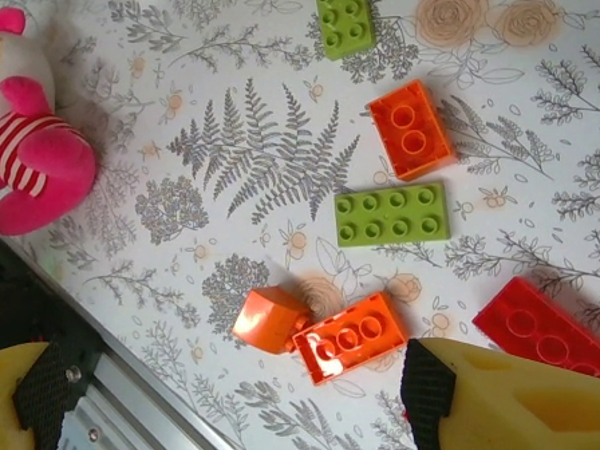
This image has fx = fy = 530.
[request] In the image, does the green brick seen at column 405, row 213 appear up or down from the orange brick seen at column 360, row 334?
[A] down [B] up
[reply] [B]
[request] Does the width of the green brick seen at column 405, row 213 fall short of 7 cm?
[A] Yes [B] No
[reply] [A]
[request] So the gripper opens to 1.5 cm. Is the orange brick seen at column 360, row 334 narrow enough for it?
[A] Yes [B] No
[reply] [B]
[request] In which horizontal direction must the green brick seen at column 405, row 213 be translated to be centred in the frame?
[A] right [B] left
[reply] [B]
